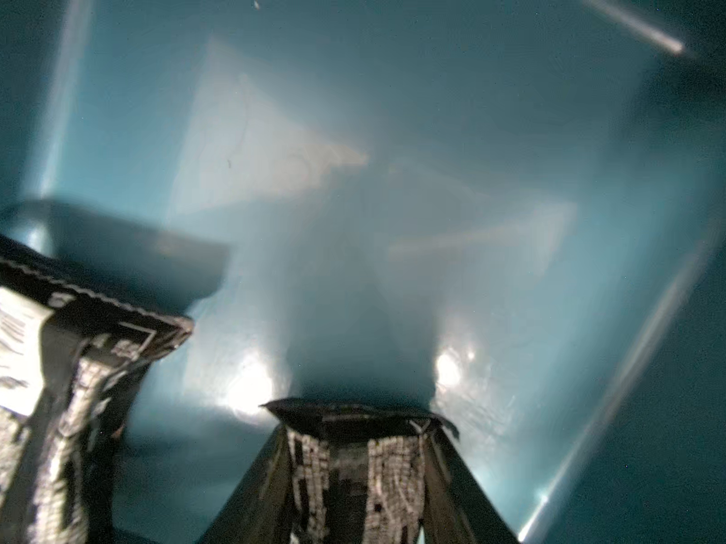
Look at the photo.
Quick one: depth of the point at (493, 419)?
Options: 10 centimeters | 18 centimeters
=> 10 centimeters
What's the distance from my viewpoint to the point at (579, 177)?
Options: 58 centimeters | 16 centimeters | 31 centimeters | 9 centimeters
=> 9 centimeters
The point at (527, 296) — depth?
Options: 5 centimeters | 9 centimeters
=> 9 centimeters
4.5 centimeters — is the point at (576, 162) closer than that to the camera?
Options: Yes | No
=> No
